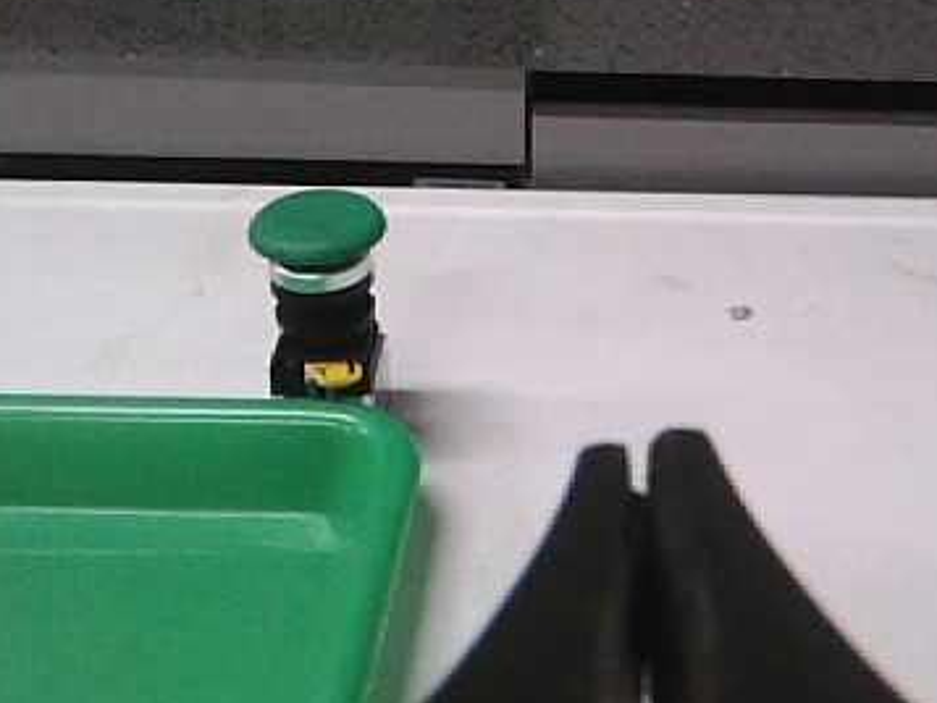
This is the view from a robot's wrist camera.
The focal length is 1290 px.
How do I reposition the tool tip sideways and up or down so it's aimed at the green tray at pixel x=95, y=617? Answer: 14 cm left, 15 cm down
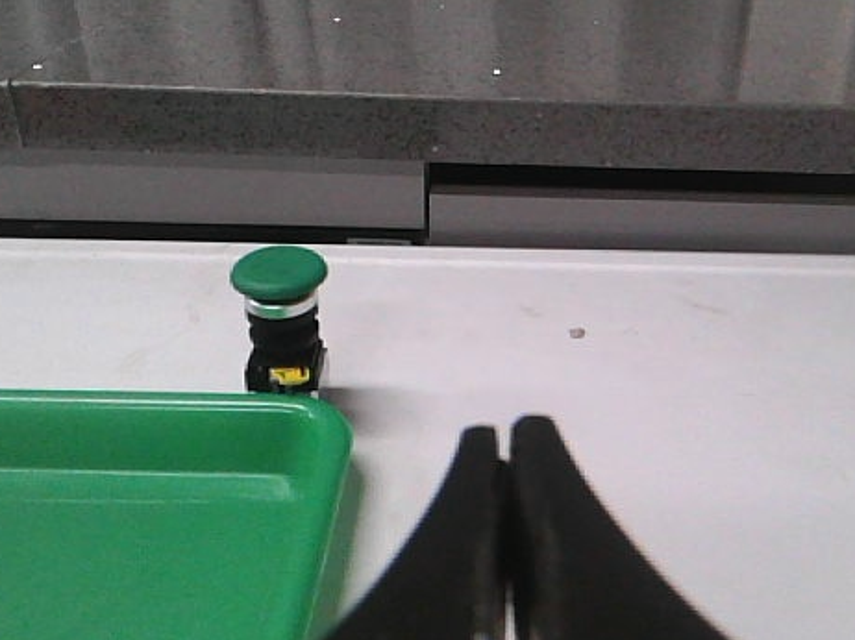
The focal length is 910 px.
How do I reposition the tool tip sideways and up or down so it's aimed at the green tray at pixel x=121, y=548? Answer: 14 cm left, 15 cm down
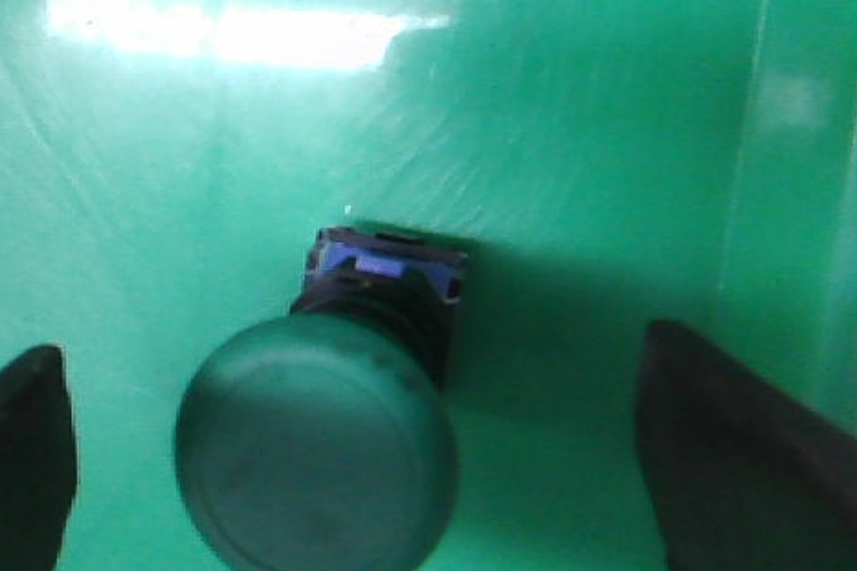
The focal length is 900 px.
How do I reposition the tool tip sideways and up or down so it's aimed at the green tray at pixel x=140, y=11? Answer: 5 cm left, 3 cm up
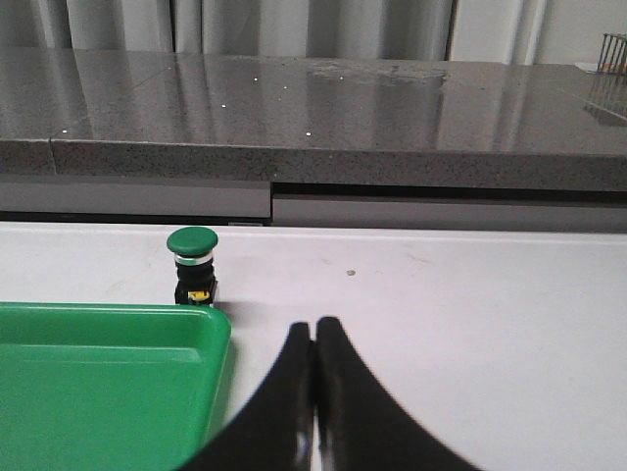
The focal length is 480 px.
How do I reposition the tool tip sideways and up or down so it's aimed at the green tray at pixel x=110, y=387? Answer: 14 cm left, 15 cm down
